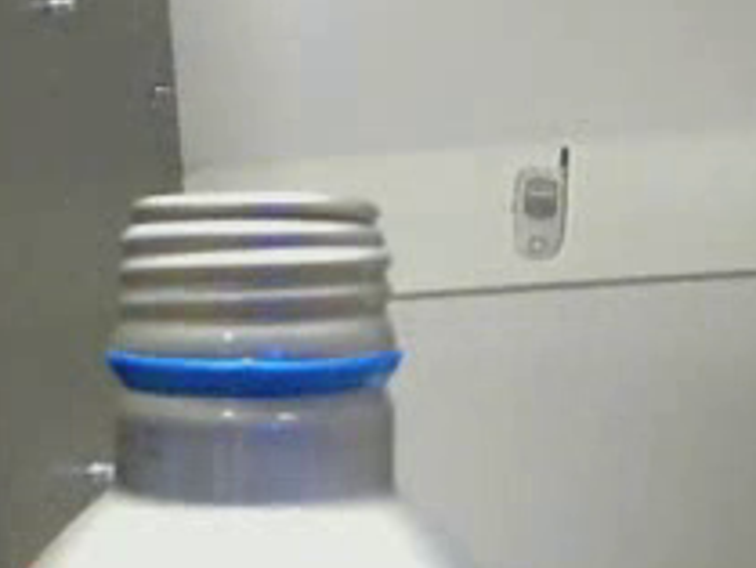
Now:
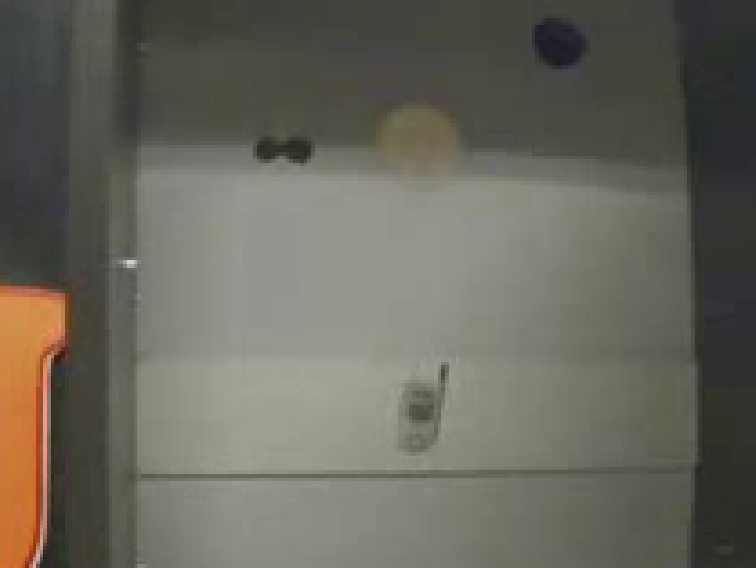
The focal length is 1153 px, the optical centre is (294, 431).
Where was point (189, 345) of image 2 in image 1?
[247, 150]
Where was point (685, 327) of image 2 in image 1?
out of view
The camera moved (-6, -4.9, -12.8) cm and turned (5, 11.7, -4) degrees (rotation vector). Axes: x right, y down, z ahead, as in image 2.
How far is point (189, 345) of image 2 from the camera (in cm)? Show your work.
Same point in image 1: (247, 150)
Lens distortion: too large to triangulate
Depth ≈ 62.6 cm
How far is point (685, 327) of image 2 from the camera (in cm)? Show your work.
Same point in image 1: out of view, so can't triangulate
Depth ≈ 66.9 cm
